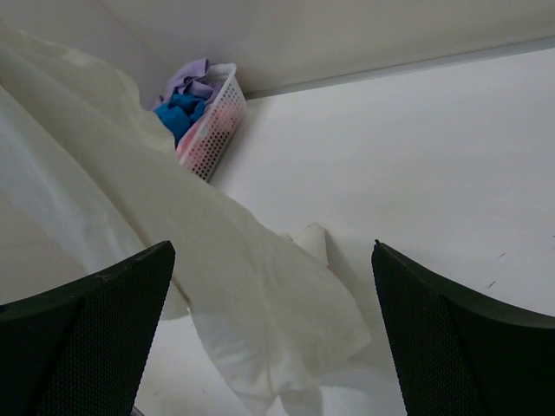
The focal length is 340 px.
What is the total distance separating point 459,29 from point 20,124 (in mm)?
600

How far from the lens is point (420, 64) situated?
0.600m

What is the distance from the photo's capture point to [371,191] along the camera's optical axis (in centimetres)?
52.9

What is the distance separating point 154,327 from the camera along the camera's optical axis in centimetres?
12.9

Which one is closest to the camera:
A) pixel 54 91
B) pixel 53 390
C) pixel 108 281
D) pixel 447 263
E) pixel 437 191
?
pixel 53 390

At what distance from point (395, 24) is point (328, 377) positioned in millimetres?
557

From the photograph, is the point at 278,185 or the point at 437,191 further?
the point at 278,185

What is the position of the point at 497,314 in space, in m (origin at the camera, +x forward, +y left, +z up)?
(0.073, -0.046, -0.024)

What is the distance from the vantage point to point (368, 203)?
0.522 metres

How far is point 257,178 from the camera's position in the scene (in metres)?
0.697

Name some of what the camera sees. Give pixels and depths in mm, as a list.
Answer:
- white basket [212,121]: 737 mm

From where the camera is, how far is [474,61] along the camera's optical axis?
0.539m

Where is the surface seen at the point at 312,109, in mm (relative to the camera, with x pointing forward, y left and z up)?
(706, -57, 199)

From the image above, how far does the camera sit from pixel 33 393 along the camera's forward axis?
0.069 meters

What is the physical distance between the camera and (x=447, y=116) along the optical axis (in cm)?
51.8

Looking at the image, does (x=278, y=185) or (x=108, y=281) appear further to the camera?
(x=278, y=185)

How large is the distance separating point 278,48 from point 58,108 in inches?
23.29

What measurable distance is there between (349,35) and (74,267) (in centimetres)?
78.0
